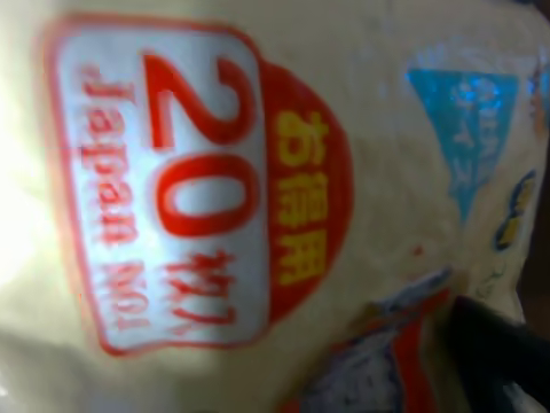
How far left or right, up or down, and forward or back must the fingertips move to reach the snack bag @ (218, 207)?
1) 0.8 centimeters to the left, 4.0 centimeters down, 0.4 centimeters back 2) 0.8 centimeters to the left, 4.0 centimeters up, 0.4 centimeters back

2

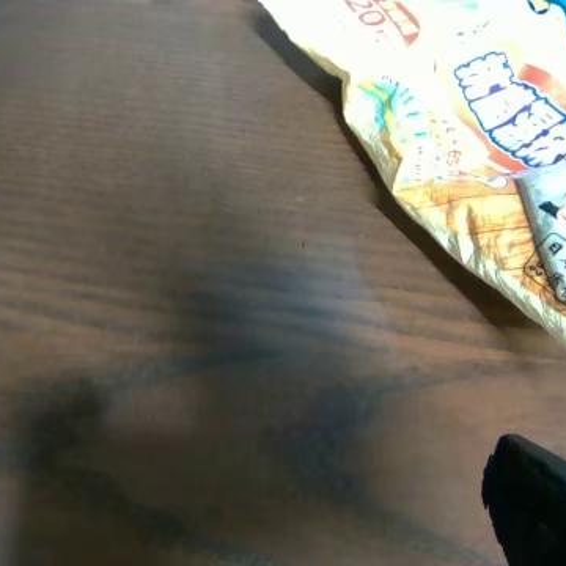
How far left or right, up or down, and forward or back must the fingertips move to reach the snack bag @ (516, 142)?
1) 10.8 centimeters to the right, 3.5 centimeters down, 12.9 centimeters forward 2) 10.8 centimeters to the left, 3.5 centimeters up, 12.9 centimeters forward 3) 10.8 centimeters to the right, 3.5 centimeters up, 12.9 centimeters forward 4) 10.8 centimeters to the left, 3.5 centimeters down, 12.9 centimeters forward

3

